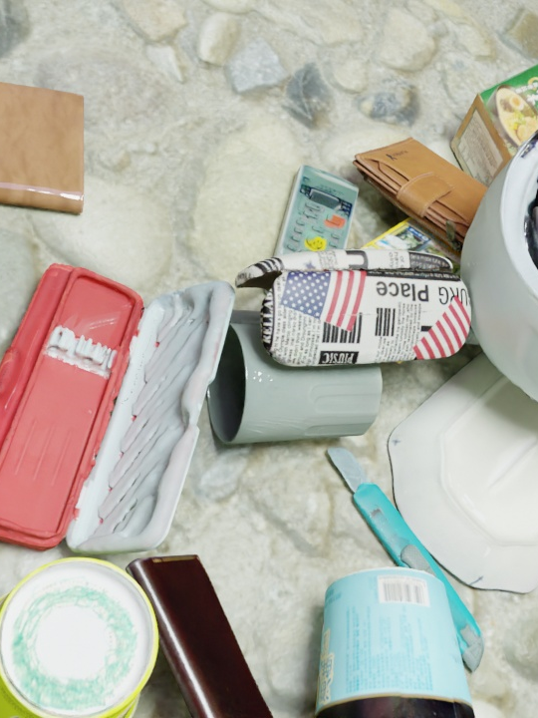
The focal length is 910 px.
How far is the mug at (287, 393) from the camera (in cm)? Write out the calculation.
Opposite edges: (208, 390), (382, 390)
Real span ≈ 12.6 cm
Apparent span = 382 − 208 = 174 px
Distance = focal length × real span ÷ apparent span = 910 × 12.6 ÷ 174 = 65.9 cm
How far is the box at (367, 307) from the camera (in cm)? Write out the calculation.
Opposite edges: (260, 312), (469, 301)
Real span ≈ 14.4 cm
Apparent span = √((469 − 260)² + (312 − 301)²) = 209 px
Distance = focal length × real span ÷ apparent span = 910 × 14.4 ÷ 209 = 62.7 cm
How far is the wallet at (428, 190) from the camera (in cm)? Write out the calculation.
Opposite edges: (355, 155), (463, 242)
Real span ≈ 11.8 cm
Apparent span = √((463 − 355)² + (242 − 155)²) = 139 px
Distance = focal length × real span ÷ apparent span = 910 × 11.8 ÷ 139 = 77.3 cm
